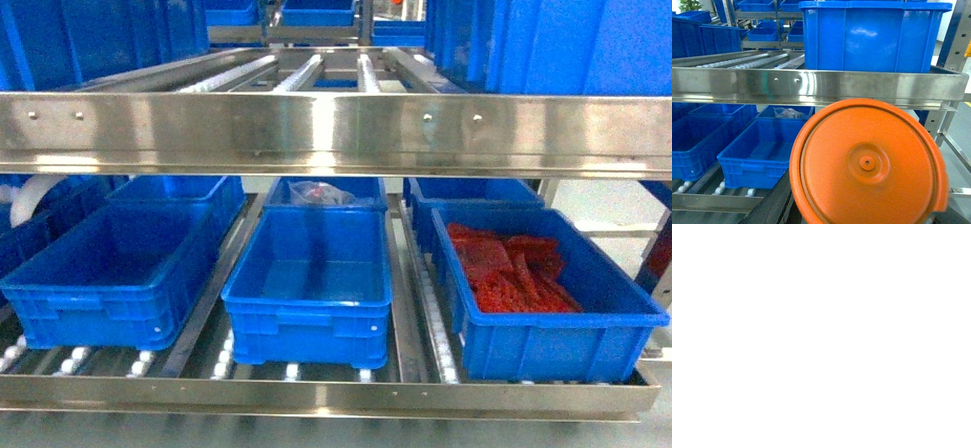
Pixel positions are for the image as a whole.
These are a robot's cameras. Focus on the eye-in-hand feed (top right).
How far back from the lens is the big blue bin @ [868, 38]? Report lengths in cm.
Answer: 44.8
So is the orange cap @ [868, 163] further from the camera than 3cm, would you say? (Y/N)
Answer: Y.
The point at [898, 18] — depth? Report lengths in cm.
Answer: 42.8
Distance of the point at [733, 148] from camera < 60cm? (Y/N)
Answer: N.
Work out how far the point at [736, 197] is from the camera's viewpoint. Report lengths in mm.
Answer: 768
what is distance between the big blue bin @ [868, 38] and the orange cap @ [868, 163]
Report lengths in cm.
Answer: 44.3
